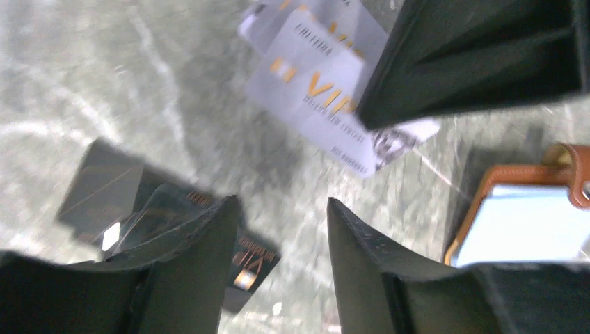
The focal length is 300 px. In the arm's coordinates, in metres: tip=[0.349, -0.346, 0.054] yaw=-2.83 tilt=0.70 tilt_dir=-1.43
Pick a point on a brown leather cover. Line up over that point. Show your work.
Brown leather cover: pixel (564, 170)
Spot straight below the gripper: (276, 186)
Offset right in the picture ≈ 0.170 m
Offset up in the picture ≈ 0.012 m
Picture right, in the arm's axes = (cos(yaw), sin(yaw)) = (cos(-2.83), sin(-2.83)) = (-0.952, -0.307)
Picture up, in the arm's axes = (-sin(yaw), cos(yaw)) = (0.307, -0.952)
Move = offset right × picture right + offset up × picture up = 0.170 × (-0.952, -0.307) + 0.012 × (0.307, -0.952) = (-0.158, -0.064) m
Target = tip + move = (0.349, -0.346) + (-0.158, -0.064) = (0.191, -0.410) m
Length of the move = √((-0.158)² + (-0.064)²) = 0.170 m
Lined up already (within 0.02 m)? 0.170 ≥ 0.02, so no
